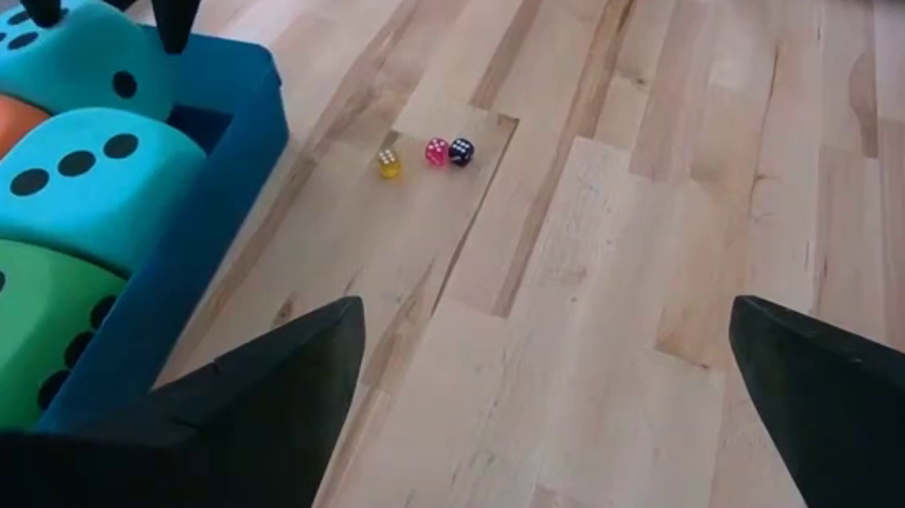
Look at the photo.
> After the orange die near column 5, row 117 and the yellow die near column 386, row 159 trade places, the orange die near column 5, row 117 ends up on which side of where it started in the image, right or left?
right
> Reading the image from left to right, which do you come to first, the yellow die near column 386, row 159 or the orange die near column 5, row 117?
the orange die
